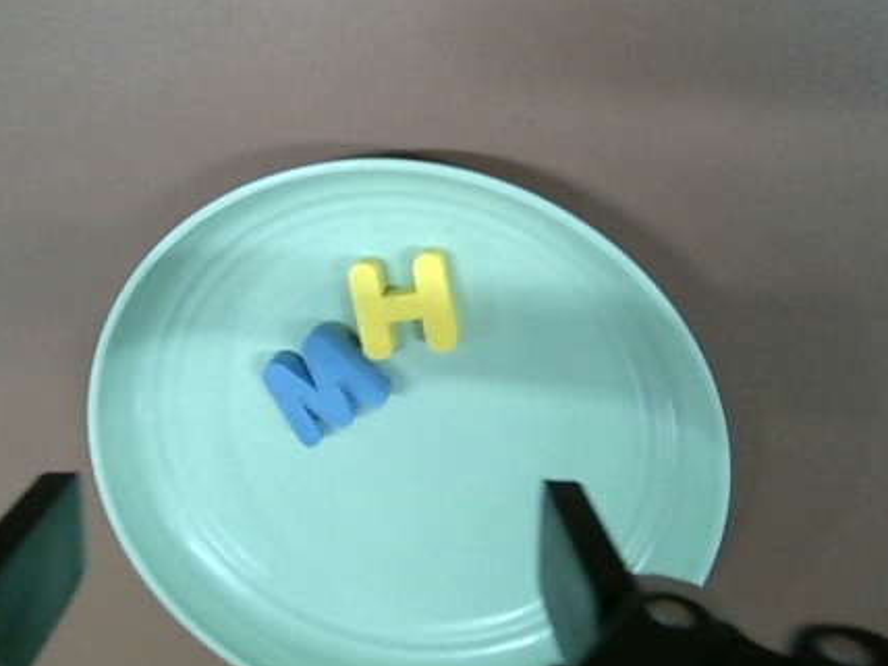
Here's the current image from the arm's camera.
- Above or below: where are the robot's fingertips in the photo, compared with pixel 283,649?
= above
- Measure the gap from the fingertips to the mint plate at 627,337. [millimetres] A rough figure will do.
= 119
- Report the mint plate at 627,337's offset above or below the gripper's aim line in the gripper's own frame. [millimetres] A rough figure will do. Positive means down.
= -20
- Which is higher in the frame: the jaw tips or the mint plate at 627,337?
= the mint plate at 627,337
